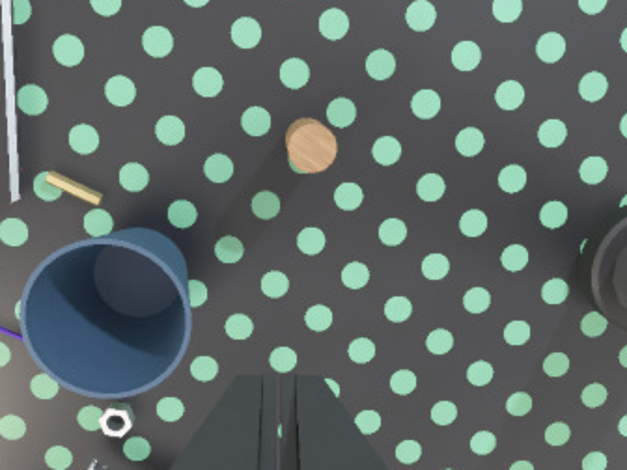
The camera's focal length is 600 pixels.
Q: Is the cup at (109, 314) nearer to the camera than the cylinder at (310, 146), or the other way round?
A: cylinder
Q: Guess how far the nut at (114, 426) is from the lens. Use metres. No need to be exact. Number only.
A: 0.42
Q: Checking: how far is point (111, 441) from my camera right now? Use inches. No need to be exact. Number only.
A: 17
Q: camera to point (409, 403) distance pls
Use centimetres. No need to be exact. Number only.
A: 43
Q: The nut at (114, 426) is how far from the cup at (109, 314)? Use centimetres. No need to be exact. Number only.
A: 8
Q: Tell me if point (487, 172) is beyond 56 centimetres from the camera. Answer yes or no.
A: no
